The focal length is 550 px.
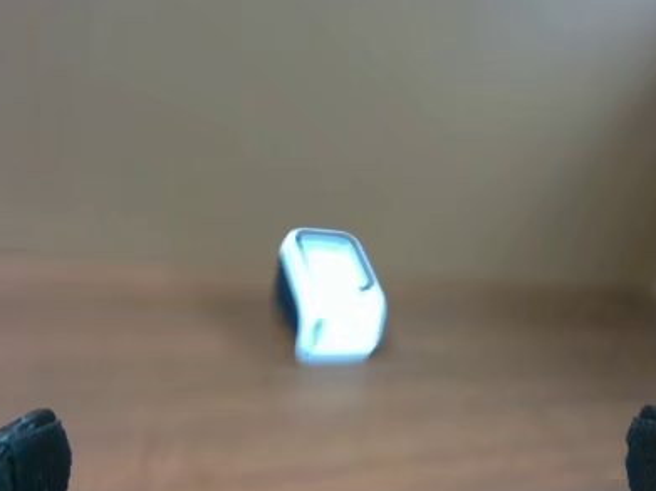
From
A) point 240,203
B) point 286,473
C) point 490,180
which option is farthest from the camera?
point 490,180

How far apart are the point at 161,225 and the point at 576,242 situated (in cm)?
64.4

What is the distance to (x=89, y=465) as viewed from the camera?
0.356 meters

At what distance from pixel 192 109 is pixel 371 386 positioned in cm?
33.4

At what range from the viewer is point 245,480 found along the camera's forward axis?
37.2cm

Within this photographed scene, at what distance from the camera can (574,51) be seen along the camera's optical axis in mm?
709

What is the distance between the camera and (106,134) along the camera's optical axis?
0.553 m

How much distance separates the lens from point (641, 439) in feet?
0.284

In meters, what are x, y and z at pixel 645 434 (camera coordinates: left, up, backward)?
(-0.052, -0.031, -0.086)

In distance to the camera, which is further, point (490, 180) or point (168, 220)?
point (490, 180)

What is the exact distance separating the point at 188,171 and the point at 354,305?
236 millimetres

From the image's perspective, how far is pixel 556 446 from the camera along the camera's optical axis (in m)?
0.487

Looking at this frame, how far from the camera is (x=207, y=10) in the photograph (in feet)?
1.755

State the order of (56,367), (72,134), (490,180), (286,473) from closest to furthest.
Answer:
(286,473), (56,367), (72,134), (490,180)

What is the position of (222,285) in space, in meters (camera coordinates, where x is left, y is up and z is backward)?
(0.119, -0.045, -0.623)

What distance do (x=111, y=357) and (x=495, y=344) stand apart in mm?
426

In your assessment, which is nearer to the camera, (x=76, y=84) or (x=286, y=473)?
(x=286, y=473)

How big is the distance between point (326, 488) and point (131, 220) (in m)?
0.363

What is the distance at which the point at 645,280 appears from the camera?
38.59 inches

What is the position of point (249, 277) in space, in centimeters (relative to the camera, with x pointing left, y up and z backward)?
(9.3, -3.8, -65.6)

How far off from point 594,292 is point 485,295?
0.849 ft

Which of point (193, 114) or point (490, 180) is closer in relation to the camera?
point (193, 114)

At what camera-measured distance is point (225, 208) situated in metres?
0.632
